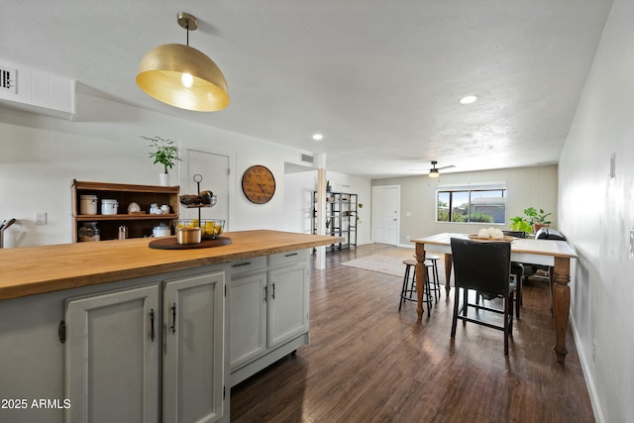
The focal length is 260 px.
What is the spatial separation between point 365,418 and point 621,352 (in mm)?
1287

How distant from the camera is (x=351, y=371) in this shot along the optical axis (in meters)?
1.95

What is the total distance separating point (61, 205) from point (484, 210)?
850cm

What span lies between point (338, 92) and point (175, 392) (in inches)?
98.7

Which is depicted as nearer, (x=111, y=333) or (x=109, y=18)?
(x=111, y=333)

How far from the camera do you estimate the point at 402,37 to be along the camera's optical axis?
1692 millimetres

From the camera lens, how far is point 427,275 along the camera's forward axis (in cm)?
315

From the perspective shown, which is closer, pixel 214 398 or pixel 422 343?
pixel 214 398

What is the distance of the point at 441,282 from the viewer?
4312mm

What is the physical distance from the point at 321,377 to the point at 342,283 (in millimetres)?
2327

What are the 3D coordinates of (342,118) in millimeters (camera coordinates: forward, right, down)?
(3195, 309, -1140)

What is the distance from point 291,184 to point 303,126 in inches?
124

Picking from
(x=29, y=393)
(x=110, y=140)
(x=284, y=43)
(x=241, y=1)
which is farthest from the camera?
(x=110, y=140)

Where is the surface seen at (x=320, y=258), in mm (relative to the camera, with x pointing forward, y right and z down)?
(5109, 68, 911)

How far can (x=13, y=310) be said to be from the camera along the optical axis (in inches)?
31.6

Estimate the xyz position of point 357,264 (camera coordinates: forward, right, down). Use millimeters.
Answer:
(5699, 876, 1146)

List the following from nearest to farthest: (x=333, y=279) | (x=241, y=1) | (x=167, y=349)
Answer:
1. (x=167, y=349)
2. (x=241, y=1)
3. (x=333, y=279)

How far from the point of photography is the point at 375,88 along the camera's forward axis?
239cm

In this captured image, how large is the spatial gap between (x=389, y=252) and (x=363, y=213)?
196cm

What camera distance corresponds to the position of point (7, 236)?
237 cm

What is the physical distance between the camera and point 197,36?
172cm

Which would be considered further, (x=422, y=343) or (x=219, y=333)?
(x=422, y=343)

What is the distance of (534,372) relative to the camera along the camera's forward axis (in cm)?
196
